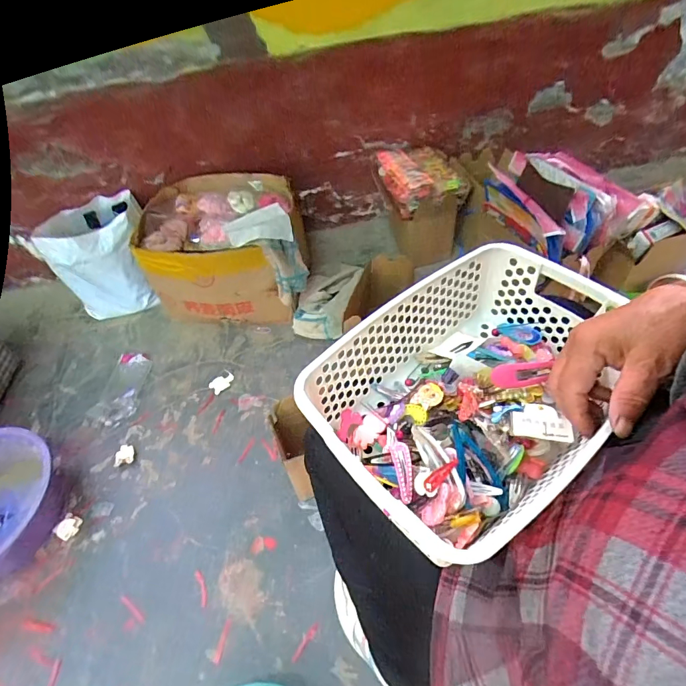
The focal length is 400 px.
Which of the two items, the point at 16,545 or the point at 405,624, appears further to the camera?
the point at 16,545

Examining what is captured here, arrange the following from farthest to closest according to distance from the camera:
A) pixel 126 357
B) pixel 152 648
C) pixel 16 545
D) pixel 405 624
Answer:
pixel 126 357
pixel 16 545
pixel 152 648
pixel 405 624

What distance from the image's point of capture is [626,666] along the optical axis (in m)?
0.14

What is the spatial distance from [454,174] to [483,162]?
179mm

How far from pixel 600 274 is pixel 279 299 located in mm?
755

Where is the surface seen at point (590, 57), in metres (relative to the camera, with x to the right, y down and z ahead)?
(0.660, -0.761, 1.071)

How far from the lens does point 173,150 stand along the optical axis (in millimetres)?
1169

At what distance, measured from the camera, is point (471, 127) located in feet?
4.09

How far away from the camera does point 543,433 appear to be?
0.35 meters

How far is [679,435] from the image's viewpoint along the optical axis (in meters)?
0.20

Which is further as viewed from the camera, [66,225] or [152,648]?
[66,225]

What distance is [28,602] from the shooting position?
2.304 ft

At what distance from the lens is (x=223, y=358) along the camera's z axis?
3.478 ft

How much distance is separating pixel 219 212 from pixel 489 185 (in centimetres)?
67.6

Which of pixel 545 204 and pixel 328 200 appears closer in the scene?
pixel 545 204

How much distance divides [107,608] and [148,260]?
70.8 centimetres

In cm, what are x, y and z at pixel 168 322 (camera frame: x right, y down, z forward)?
(-50.0, -5.8, 115.5)

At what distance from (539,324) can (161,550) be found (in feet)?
2.44

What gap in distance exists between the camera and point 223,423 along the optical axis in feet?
2.99

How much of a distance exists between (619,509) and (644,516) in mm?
12

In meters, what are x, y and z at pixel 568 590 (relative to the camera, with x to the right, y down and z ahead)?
(0.103, 0.113, 0.184)

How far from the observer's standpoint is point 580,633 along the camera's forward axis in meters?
0.17

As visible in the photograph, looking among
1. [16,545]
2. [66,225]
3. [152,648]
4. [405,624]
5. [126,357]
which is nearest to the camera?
[405,624]
